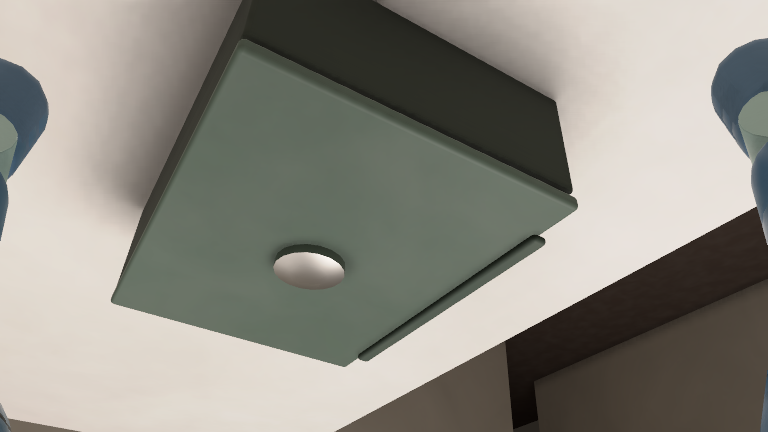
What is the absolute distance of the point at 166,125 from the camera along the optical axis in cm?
27.3

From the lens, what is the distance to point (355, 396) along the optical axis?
0.54 m

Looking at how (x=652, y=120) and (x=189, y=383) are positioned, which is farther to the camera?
(x=189, y=383)

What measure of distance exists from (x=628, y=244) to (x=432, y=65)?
0.18 metres

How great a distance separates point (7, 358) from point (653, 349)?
1.93 m

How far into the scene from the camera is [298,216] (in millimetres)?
229

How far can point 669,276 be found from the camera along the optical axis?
174.6cm

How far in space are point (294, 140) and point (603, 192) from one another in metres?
0.17

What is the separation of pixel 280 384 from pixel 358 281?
0.975 ft

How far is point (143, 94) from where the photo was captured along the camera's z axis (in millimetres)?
259

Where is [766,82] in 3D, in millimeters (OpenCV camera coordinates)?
(62, -22, 98)

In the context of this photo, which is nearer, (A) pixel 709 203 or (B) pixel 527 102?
(B) pixel 527 102

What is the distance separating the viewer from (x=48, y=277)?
1.278 feet

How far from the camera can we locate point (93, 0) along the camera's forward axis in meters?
0.22

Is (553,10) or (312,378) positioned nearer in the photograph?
(553,10)

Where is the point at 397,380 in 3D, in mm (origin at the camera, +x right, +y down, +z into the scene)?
(11, 139, 508)

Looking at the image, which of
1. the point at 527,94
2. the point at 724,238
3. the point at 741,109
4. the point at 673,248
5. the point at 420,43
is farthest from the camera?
the point at 724,238

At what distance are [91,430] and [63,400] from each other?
0.10 metres

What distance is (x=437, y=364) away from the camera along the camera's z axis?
0.48 m

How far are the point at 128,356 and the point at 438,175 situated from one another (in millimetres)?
384

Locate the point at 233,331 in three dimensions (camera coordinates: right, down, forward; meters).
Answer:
(-0.078, 0.060, 0.311)

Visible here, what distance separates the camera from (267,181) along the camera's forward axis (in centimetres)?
21.3

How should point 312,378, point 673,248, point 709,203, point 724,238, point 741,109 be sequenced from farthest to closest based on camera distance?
point 724,238
point 312,378
point 673,248
point 709,203
point 741,109
